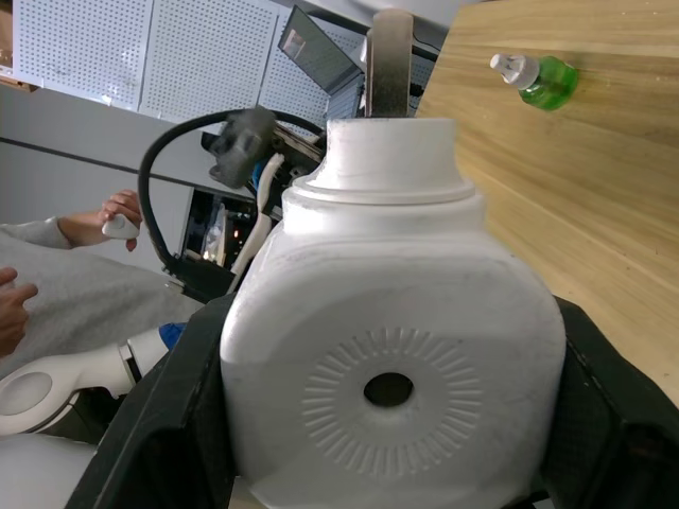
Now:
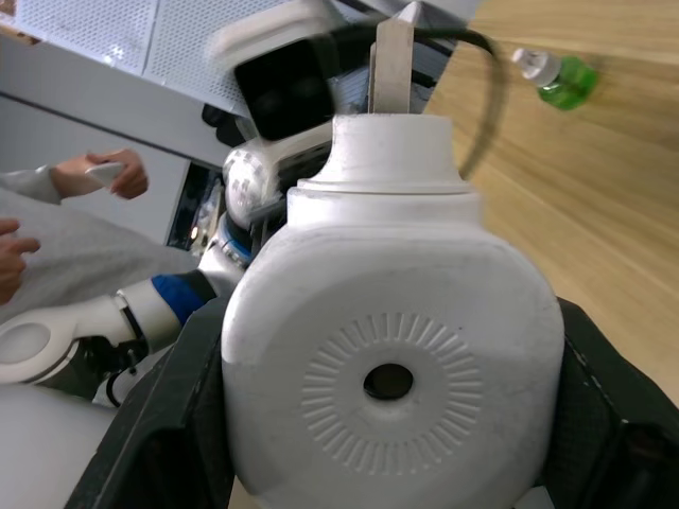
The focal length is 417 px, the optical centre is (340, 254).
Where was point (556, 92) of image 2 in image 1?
[538, 94]
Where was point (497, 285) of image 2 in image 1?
moved
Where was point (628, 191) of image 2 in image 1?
[620, 187]
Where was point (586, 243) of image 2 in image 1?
[583, 243]
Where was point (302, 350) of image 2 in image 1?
moved
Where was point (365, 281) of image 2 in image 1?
moved
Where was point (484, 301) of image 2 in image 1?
moved
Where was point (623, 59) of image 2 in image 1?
[601, 55]
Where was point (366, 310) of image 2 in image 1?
moved
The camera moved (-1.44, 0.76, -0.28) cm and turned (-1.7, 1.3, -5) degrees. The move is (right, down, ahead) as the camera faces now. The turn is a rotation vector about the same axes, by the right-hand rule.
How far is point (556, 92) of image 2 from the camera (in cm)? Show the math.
Match in image 1: (538, 94)
Lens distortion: small
Without the rotation = (538, 94) rotated by (1.7, -1.3, 5) degrees = (542, 99)
Disparity in x = 542 − 556 = -14 px
Pixels from centre = 542 − 340 = 202 px
Depth = (focal length × move right − pixels from centre × move ahead) / disparity = (417 × (-1.44) − 202 × (-0.28)) / (-14) = (-600.48 − (-56.56)) / (-14) = -543.92 / (-14) = 38.9 cm
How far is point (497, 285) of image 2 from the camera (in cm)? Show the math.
Match in image 1: it moved, so can't triangulate
Depth by eye ≈ 6.6 cm
